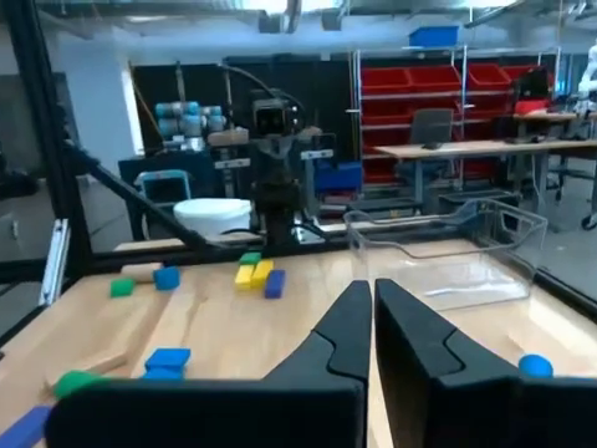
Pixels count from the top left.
Operator: If you faced the camera, which of your ears, left or right, would be nearer to the blue cylinder @ column 530, row 360? Format: JSON
Robot: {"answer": "left"}
Operator: Sliding a ruler held flat across the picture from its top edge downward, which of the blue cylinder @ column 530, row 360 or the blue bar block @ column 26, row 431 does the ruler reach first? Format: JSON
Robot: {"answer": "the blue cylinder"}
Operator: After rotating this photo by 180 degrees, is the blue cylinder @ column 530, row 360 to the right or left of the blue bar block @ column 26, row 431? Format: JSON
Robot: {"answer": "left"}
Operator: Which half of the photo, right or left, would you crop off to keep the blue bar block @ column 26, row 431? Format: JSON
Robot: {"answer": "right"}
